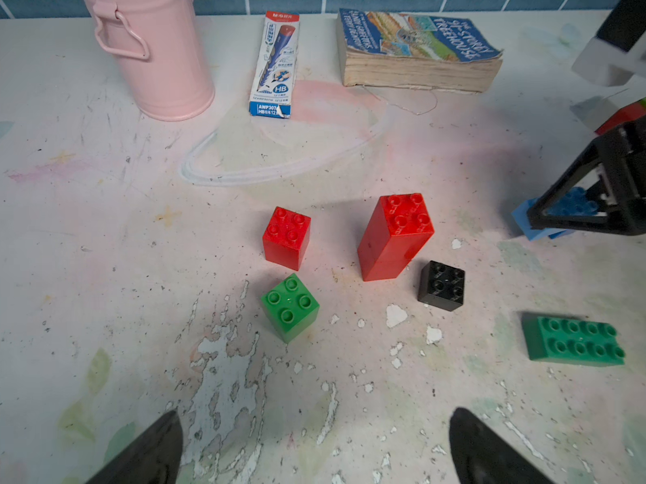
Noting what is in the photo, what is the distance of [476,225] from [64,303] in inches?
15.32

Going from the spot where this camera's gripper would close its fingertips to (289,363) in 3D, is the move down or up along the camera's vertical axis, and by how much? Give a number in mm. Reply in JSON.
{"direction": "down", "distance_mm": 36}

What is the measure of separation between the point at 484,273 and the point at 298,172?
0.693ft

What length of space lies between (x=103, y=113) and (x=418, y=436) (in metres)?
0.444

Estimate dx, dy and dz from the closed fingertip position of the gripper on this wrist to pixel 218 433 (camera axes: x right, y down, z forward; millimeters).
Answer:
(-73, 74, 95)

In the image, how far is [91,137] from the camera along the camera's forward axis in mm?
301

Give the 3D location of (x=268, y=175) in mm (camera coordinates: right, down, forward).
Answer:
(-60, -66, 297)

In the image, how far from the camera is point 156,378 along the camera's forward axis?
20.0 centimetres

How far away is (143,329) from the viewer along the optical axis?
0.707 ft

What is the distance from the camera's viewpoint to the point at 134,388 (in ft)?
0.641

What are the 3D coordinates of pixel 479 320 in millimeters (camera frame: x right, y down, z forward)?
(139, 67, 244)

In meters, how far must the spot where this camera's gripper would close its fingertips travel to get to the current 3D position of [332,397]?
0.126

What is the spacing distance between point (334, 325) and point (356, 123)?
23.5 cm

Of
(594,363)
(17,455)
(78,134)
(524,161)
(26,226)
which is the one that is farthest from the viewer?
(524,161)

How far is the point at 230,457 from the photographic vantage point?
18.1 cm

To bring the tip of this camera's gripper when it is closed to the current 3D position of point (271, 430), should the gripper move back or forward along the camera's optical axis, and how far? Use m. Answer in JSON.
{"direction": "forward", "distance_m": 0.099}

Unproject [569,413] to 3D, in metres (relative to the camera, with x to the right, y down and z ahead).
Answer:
(0.198, 0.129, 0.217)

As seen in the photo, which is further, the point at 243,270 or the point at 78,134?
the point at 78,134

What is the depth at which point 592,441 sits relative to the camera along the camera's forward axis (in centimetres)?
20.9

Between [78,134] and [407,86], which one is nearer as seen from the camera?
[78,134]

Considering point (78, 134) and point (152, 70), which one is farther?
point (78, 134)

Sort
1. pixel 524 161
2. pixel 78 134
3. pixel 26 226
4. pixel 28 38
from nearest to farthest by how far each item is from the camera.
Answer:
pixel 26 226, pixel 78 134, pixel 524 161, pixel 28 38

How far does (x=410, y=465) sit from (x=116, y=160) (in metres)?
0.380

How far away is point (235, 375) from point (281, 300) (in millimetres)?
70

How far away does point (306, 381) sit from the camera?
0.682ft

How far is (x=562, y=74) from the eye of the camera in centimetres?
43.2

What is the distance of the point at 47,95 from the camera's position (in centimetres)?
32.4
